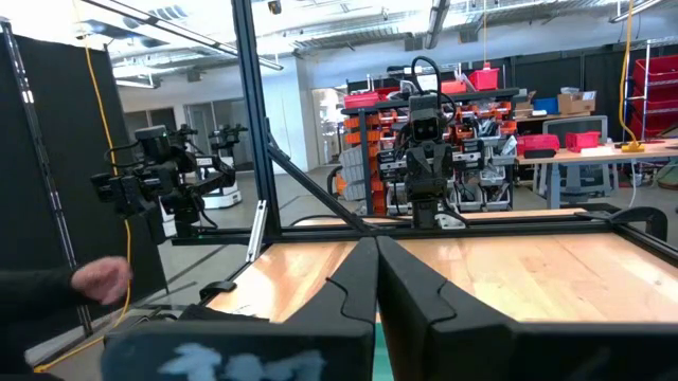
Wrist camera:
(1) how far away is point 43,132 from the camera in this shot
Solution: It's about 204.0 cm away.
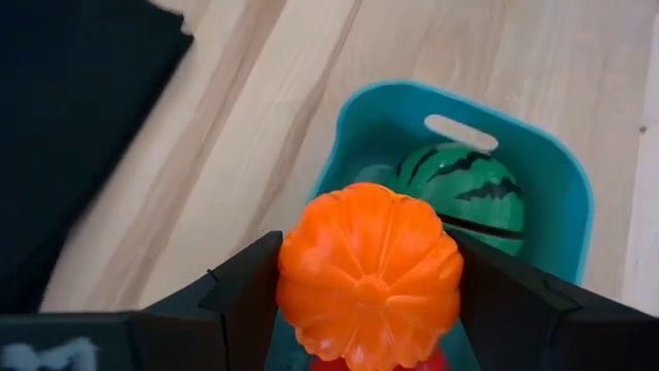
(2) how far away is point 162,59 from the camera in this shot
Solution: It's about 19.7 cm away.
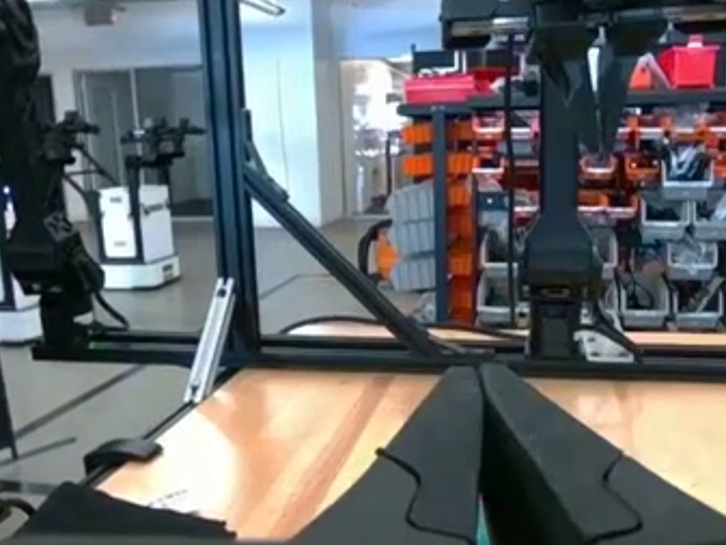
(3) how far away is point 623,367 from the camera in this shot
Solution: It's about 72.2 cm away.
